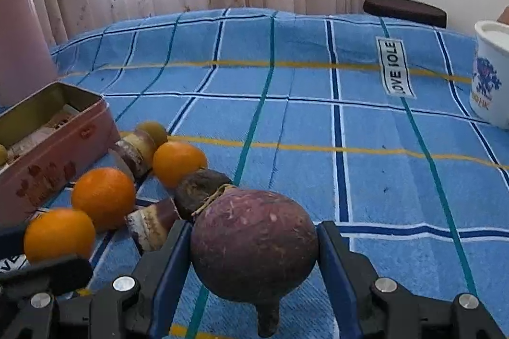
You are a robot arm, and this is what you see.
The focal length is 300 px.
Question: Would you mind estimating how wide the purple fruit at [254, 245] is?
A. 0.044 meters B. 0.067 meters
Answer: A.

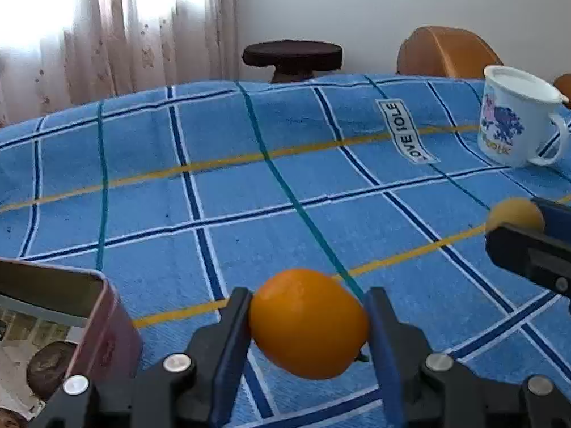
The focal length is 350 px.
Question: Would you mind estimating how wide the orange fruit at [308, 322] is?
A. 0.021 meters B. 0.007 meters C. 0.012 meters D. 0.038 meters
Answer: D.

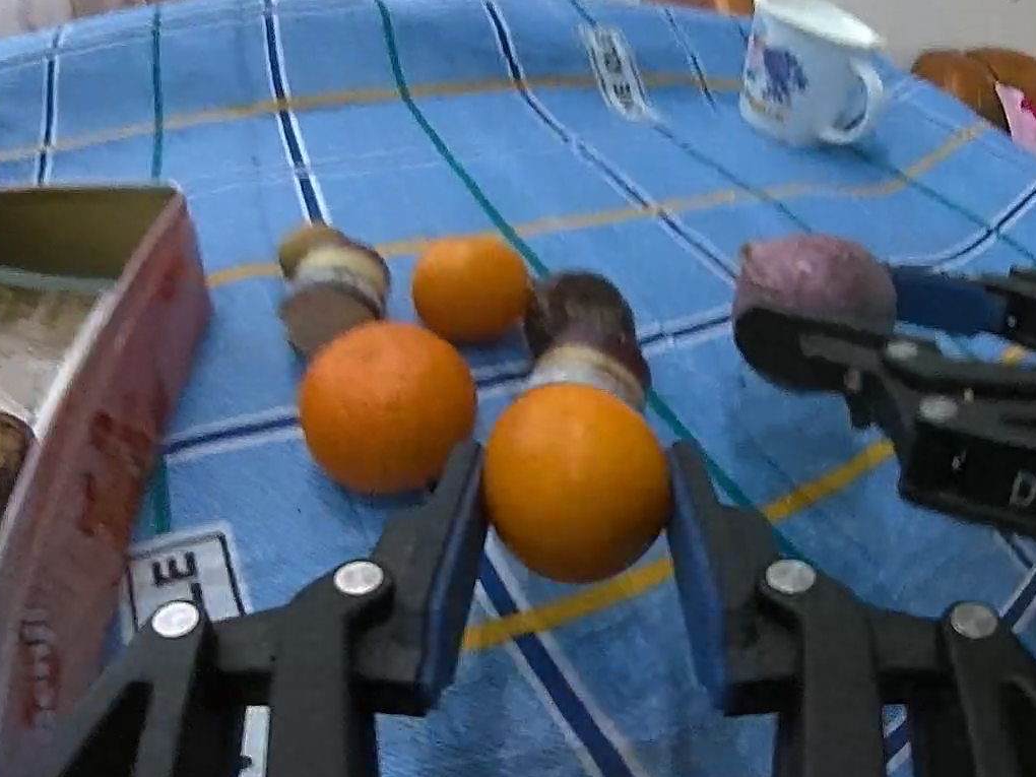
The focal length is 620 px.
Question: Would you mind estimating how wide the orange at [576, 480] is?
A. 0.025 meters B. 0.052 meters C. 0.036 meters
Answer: C.

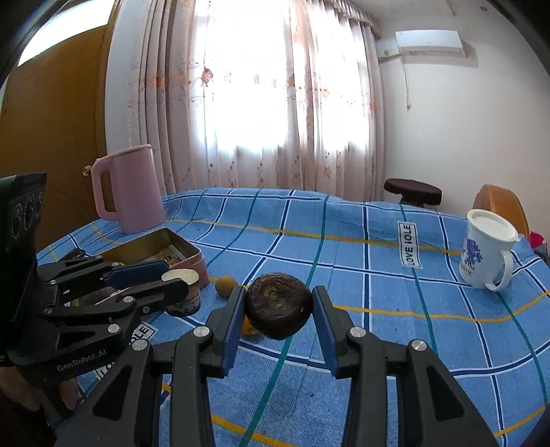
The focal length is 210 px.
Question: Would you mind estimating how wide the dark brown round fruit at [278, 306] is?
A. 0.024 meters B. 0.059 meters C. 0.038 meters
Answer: C.

